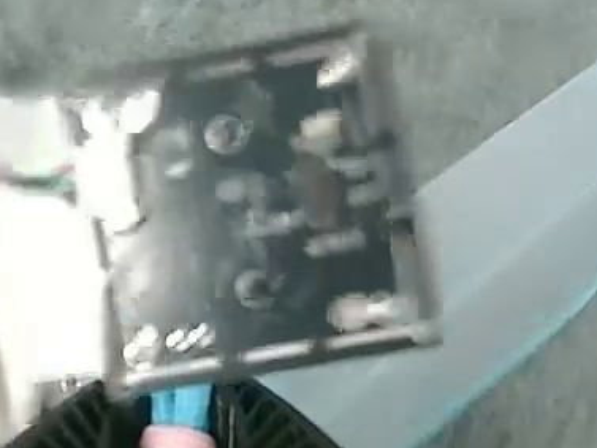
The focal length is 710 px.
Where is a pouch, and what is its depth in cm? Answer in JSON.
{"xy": [532, 227], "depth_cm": 30.6}
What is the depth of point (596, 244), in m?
0.313
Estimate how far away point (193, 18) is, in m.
0.279
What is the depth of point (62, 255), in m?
0.256
